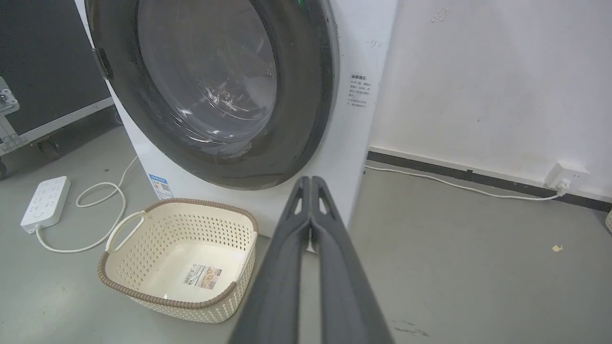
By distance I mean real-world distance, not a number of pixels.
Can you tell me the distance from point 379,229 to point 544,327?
0.447 metres

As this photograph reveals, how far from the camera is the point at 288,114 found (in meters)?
0.363

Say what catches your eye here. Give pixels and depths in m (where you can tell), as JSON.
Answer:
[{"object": "door", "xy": [210, 86], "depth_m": 0.487}, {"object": "wall socket", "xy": [566, 175]}]

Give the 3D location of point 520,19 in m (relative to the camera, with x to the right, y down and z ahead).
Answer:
(0.599, -0.420, 0.602)

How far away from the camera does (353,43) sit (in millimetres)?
311

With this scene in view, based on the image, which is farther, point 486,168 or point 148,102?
point 486,168

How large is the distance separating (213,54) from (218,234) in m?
0.452

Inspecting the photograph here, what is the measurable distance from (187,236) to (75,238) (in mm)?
360

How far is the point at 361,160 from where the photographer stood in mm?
412

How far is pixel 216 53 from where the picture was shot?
0.436 metres

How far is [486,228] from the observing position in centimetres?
74.2

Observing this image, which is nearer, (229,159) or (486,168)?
(229,159)

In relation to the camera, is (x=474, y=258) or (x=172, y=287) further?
(x=474, y=258)

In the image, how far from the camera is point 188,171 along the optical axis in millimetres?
559

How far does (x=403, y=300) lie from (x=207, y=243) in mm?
545

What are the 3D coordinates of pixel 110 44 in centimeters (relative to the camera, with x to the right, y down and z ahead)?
(-37.4, -24.6, 43.2)

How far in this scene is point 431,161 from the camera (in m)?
0.915

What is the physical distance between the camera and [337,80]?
33.2cm
